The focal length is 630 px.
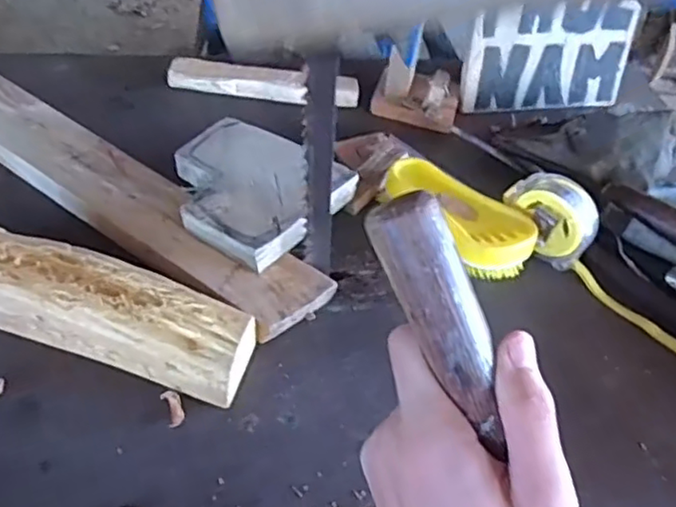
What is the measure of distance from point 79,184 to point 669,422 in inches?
17.32

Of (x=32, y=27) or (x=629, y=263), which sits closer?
(x=629, y=263)

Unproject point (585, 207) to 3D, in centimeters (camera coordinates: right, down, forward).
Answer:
(18.2, -3.4, 46.3)

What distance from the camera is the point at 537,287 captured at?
47.5 cm

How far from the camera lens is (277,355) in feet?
1.36

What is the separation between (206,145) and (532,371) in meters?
0.32

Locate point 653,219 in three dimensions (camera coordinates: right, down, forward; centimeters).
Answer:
(24.9, -2.7, 49.5)

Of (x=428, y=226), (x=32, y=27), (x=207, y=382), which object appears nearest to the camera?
(x=428, y=226)

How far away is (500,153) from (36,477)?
0.44 meters

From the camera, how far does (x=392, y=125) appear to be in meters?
0.61

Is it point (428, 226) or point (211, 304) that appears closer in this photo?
point (428, 226)

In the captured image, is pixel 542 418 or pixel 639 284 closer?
pixel 542 418

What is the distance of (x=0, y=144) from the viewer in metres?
0.51

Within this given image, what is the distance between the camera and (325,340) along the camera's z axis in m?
0.42

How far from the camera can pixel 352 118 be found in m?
0.61

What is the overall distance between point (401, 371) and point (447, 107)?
401 millimetres

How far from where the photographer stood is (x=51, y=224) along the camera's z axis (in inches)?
19.05

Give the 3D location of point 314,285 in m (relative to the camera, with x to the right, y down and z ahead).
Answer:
(-0.015, 0.021, 0.427)

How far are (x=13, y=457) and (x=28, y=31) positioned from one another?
1906 millimetres

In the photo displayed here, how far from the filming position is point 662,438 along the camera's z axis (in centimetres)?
39.9

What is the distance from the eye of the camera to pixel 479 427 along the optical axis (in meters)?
0.25

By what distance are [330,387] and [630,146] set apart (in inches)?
12.93

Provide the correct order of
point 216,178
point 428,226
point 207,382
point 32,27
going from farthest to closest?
1. point 32,27
2. point 216,178
3. point 207,382
4. point 428,226
